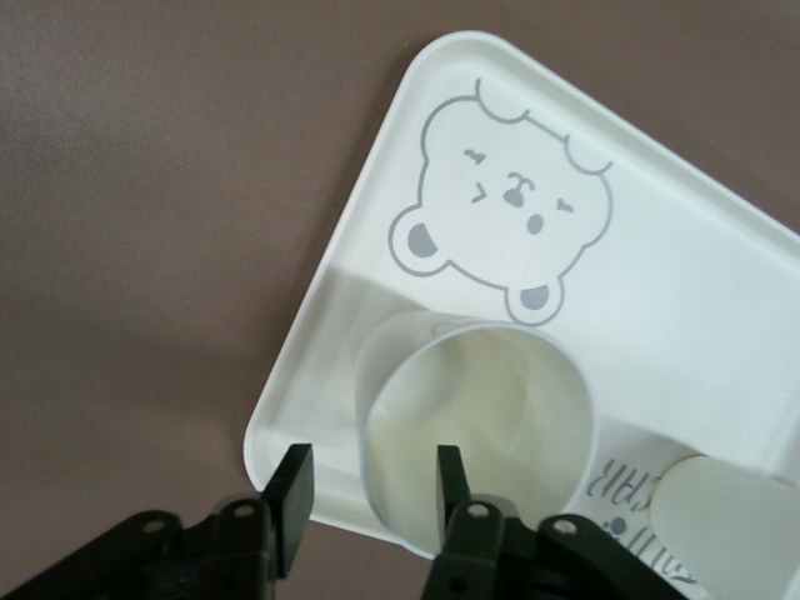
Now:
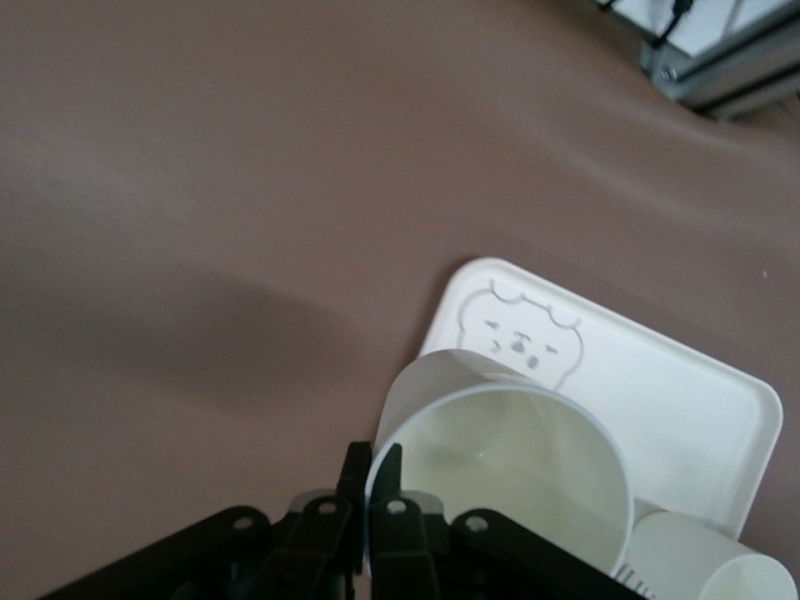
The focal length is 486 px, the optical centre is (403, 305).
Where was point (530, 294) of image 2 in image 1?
[538, 111]
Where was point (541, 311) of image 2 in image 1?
[554, 143]
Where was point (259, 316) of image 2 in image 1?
[62, 103]
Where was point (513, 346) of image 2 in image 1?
[506, 196]
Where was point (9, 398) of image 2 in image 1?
out of view
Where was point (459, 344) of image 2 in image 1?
[420, 185]
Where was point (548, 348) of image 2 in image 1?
[560, 203]
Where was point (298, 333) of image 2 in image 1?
[138, 141]
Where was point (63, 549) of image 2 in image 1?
out of view
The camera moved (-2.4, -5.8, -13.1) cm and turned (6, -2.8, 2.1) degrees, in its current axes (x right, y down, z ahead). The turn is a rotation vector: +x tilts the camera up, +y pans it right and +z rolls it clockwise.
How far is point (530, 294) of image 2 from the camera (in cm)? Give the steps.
Match in image 1: (538, 111)
Lens distortion: small
Without the rotation = (538, 111) rotated by (-6, 2.8, -2.1) degrees = (552, 160)
Disparity in y = 160 − 294 = -134 px
Pixels from centre = 160 − 305 = -145 px
Depth = (focal length × move down − pixels from centre × move ahead) ÷ disparity = (486 × (-5.8) − (-145) × (-13.1)) ÷ (-134) = (-2818.8 − 1899.5) ÷ (-134) = -4718.3 ÷ (-134) = 35.2 cm
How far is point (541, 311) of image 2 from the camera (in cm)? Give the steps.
Match in image 1: (554, 143)
Lens distortion: small
Without the rotation = (554, 143) rotated by (-6, 2.8, -2.1) degrees = (571, 190)
Disparity in y = 190 − 311 = -121 px
Pixels from centre = 190 − 305 = -115 px
Depth = (focal length × move down − pixels from centre × move ahead) ÷ disparity = (486 × (-5.8) − (-115) × (-13.1)) ÷ (-121) = (-2818.8 − 1506.5) ÷ (-121) = -4325.3 ÷ (-121) = 35.7 cm
